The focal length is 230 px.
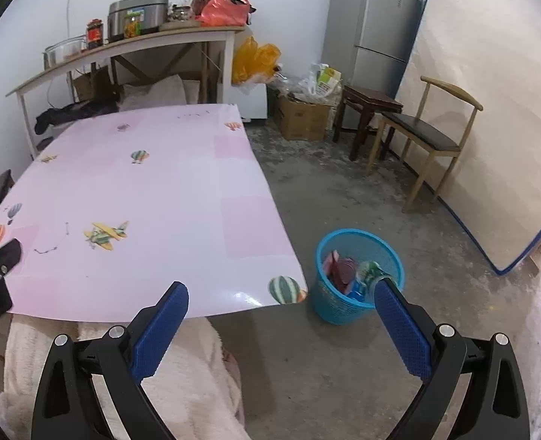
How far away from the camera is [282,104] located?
58.77 inches

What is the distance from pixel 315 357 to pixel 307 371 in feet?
0.161

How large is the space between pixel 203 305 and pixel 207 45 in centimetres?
167.0

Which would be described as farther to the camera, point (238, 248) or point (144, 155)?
point (144, 155)

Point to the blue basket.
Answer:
(357, 306)

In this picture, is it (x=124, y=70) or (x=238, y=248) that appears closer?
(x=238, y=248)

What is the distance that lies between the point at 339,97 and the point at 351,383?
1.762 m

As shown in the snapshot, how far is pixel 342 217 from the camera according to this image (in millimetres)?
1003

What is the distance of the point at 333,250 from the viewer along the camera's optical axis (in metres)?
0.646

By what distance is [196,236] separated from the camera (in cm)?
24.0

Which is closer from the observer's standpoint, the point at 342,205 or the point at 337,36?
the point at 342,205

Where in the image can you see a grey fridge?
(372, 20)

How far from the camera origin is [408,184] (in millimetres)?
1284

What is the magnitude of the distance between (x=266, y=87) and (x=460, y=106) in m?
1.408

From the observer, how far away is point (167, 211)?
10.43 inches

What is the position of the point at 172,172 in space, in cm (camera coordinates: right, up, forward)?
(-15.0, 7.2, 32.7)

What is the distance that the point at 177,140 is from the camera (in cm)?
40.7

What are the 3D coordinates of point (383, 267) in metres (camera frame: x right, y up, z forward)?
(0.333, -0.140, 0.617)

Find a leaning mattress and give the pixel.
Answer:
(500,129)

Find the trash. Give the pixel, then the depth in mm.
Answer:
(348, 272), 615 mm

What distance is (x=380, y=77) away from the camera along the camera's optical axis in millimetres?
1432
